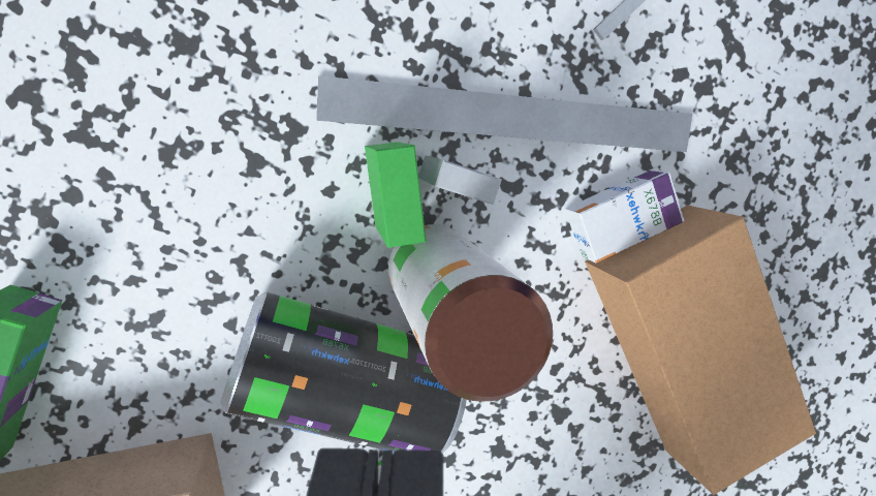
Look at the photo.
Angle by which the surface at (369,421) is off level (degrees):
12
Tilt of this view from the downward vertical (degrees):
16
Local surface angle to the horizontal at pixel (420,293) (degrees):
90
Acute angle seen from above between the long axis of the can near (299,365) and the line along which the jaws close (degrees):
19
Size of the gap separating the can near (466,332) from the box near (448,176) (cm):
2.2
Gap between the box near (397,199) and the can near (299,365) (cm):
4.8
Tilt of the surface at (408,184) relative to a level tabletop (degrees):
0
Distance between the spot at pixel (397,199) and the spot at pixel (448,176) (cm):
3.2
